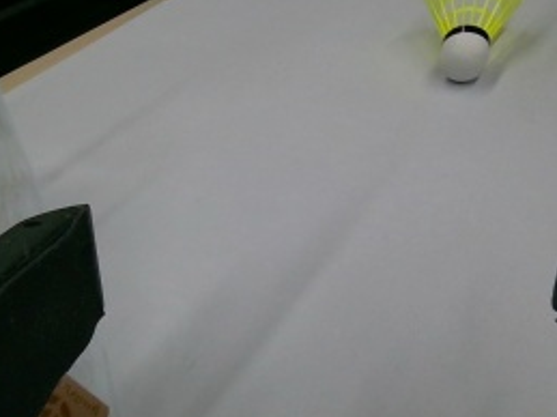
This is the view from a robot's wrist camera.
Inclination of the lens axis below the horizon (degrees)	42
